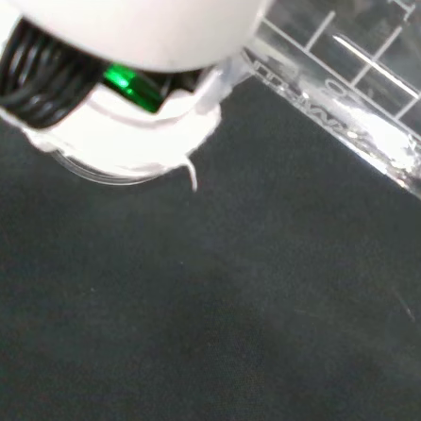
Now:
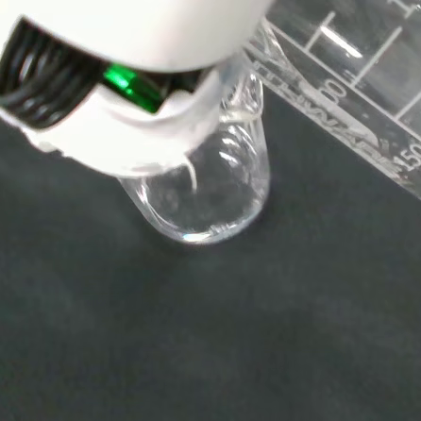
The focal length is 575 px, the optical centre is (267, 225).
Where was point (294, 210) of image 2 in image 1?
[221, 162]
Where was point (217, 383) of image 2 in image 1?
[122, 345]
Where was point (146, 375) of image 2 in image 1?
[35, 330]
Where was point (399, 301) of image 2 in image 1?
[320, 271]
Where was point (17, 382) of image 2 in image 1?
out of view
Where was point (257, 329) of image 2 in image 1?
[172, 288]
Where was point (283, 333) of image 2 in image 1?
[201, 295]
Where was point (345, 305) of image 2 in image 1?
[268, 270]
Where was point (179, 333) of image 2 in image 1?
[80, 285]
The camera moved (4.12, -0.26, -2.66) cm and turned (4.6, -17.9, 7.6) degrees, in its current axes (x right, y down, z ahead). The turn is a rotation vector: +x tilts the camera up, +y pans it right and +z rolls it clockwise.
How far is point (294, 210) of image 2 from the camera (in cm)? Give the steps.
Match in image 1: (221, 162)
Lens distortion: small
Corrected for the turn = (221, 162) rotated by (-4.6, 17.9, -7.6) degrees = (397, 202)
Disparity in x = 397 − 294 = 103 px
Pixels from centre = 397 − 267 = 130 px
Depth = (focal length × move right − pixels from centre × move ahead) ÷ disparity = (575 × 4.12 − 130 × (-2.66)) ÷ 103 = (2369 − (-345.8)) ÷ 103 = 2714.8 ÷ 103 = 26.4 cm
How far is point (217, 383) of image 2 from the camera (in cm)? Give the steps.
Match in image 1: (122, 345)
Lens distortion: small
Corrected for the turn = (122, 345) rotated by (-4.6, 17.9, -7.6) degrees = (323, 397)
Disparity in x = 323 − 217 = 106 px
Pixels from centre = 323 − 267 = 56 px
Depth = (focal length × move right − pixels from centre × move ahead) ÷ disparity = (575 × 4.12 − 56 × (-2.66)) ÷ 106 = (2369 − (-148.96)) ÷ 106 = 2517.96 ÷ 106 = 23.8 cm
